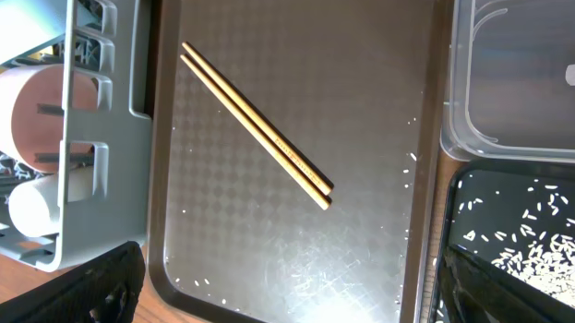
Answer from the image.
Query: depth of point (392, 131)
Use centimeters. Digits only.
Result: 25.8
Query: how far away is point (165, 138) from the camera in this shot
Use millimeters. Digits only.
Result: 358
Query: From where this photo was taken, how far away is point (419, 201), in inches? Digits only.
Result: 9.8
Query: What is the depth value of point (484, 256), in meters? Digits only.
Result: 0.231
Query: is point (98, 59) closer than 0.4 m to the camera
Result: Yep
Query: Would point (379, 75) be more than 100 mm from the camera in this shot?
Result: Yep
